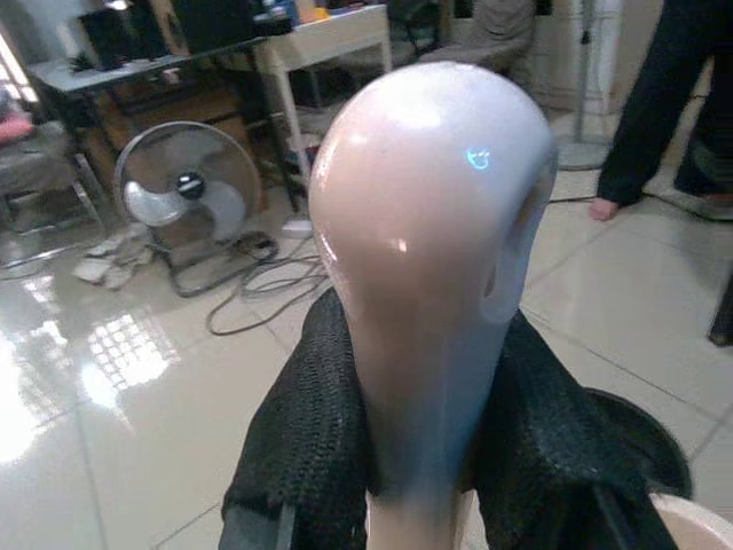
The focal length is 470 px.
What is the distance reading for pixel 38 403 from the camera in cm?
117.2

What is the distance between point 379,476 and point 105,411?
1.265m

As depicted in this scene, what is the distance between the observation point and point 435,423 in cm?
6.1

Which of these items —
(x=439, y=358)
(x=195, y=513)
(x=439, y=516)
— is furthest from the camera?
(x=195, y=513)

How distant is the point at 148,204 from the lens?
1388 millimetres

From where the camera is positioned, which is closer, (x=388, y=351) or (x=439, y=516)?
(x=388, y=351)

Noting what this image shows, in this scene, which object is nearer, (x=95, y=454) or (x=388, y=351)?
(x=388, y=351)

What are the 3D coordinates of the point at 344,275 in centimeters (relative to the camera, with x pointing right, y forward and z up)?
(-0.3, 5.6, 0.0)

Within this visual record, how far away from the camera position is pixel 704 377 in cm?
94.7

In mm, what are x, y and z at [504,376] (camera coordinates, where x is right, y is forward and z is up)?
(19, 68, -14)

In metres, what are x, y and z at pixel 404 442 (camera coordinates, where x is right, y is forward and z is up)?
(0.004, 0.064, -0.023)

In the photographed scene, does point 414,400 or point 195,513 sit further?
point 195,513

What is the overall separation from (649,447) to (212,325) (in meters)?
1.086

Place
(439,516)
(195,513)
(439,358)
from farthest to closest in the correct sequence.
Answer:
(195,513) > (439,516) > (439,358)

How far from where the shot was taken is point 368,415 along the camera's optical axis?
0.064 meters

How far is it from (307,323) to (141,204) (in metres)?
1.494

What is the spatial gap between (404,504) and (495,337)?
0.037 m

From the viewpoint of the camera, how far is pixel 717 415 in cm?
88.5

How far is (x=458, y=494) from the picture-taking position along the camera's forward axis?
3.04 inches

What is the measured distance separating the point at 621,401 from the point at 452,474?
74.6 cm

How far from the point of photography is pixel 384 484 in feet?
0.239

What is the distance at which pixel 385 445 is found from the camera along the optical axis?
66mm
